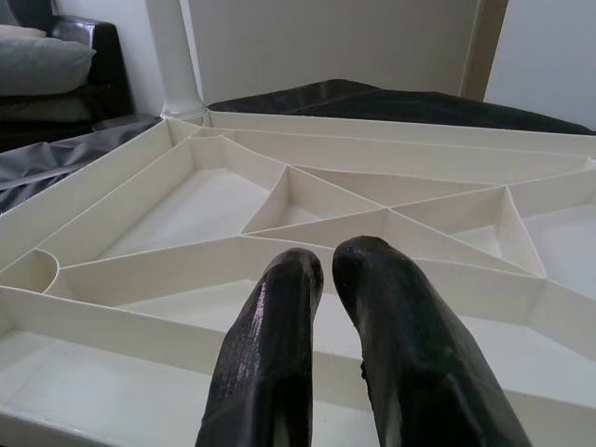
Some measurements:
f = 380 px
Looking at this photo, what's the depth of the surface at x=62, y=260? Roughly 18.6 centimeters.
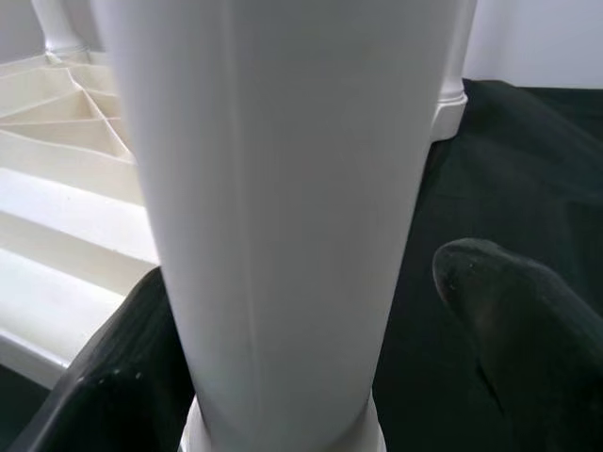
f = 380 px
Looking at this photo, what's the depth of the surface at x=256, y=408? Roughly 6.2 centimeters.
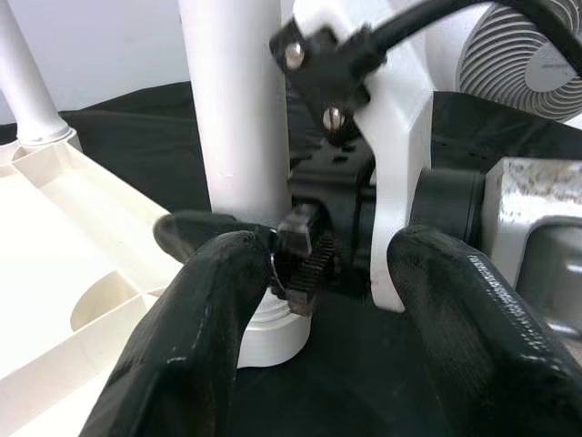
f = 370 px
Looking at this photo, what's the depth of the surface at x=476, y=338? Roughly 6.1 centimeters.
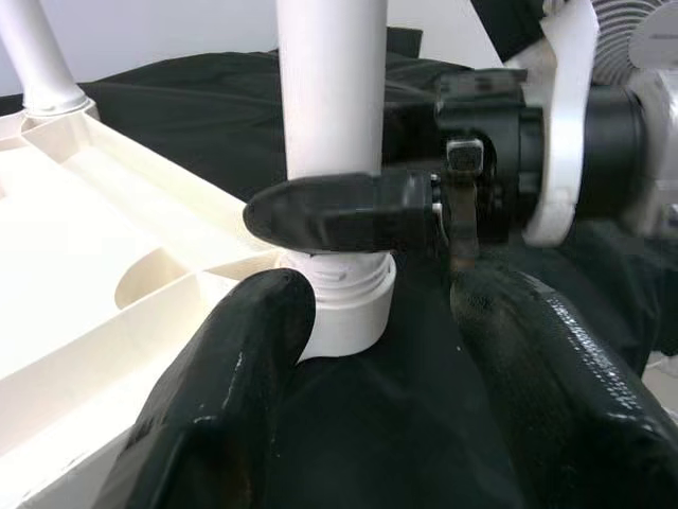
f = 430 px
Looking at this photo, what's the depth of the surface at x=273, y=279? Roughly 8.7 centimeters.
